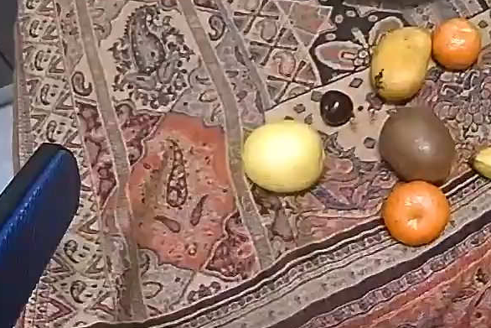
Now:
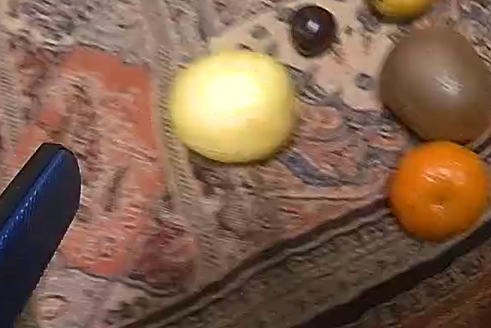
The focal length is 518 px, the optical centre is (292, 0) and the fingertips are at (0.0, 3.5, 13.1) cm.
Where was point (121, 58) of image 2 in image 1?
[202, 122]
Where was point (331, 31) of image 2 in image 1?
[348, 108]
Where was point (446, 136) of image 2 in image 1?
[422, 178]
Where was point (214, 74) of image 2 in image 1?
[269, 134]
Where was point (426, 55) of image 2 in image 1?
[410, 126]
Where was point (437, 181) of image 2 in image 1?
[413, 205]
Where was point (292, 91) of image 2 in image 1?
[321, 147]
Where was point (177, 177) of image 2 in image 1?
[242, 202]
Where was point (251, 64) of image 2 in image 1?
[294, 128]
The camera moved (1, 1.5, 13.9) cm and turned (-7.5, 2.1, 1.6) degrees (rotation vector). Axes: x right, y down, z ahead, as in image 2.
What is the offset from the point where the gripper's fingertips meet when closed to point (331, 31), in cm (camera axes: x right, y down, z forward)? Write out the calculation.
In image 1: (348, 108)
Lens distortion: small
Without the rotation = (348, 108) rotated by (7.5, -2.1, -1.6) degrees = (330, 37)
Shift in y = 37 - 31 = 6 px, too small to triangulate
Depth: about 28.3 cm
Right of the camera = (x - centre x) * depth / focal length = (331 - 292) * 28.3 / 518 = 2.1 cm
Down from the camera = (y - centre y) * depth / focal length = (31 - 0) * 28.3 / 518 = 1.7 cm
Offset = (right, down, depth) - fingertips = (2.1, 1.7, 28.3) - (0.0, 3.5, 13.1) = (2.1, -1.8, 15.2) cm
If I closed now, would that point be between the fingertips? no
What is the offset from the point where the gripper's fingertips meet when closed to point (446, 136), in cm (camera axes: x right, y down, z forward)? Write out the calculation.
In image 1: (422, 178)
Lens distortion: large, but it mostly cancels out here
Without the rotation = (422, 178) rotated by (7.5, -2.1, -1.6) degrees = (402, 101)
Shift in x = 402 - 446 = -44 px
Pixels from centre = 402 - 292 = 110 px
Depth = (focal length * move right - pixels from centre * move ahead) / shift = (518 * 1 - 110 * 13.9) / (-44) = (518 - 1529) / (-44) = -1011 / (-44) = 23.0 cm
Right of the camera: about 7.2 cm
Down from the camera: about 6.4 cm
Offset = (right, down, depth) - fingertips = (7.2, 6.4, 23.0) - (0.0, 3.5, 13.1) = (7.2, 2.9, 9.9) cm
If I closed now, would that point be between the fingertips? no
